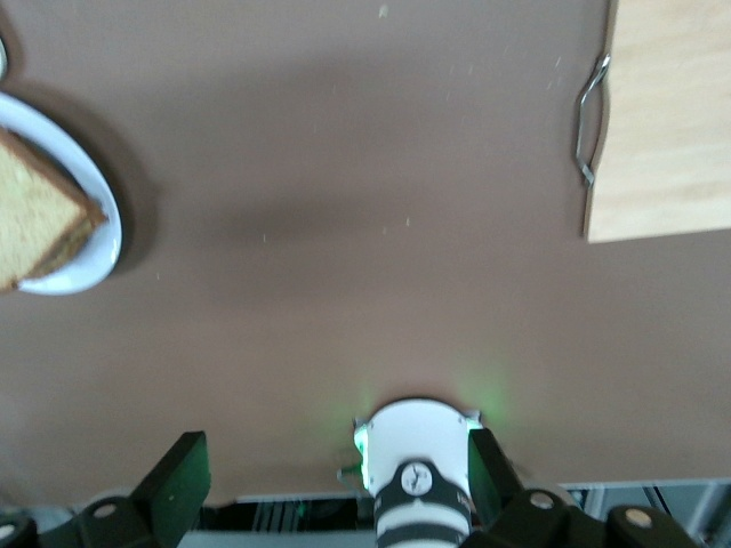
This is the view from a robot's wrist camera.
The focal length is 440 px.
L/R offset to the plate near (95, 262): left: 11 in
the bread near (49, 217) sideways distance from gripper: left: 11 in
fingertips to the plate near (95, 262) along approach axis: 13 in
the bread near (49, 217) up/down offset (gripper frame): up: 3 in
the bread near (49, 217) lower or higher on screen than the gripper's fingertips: higher
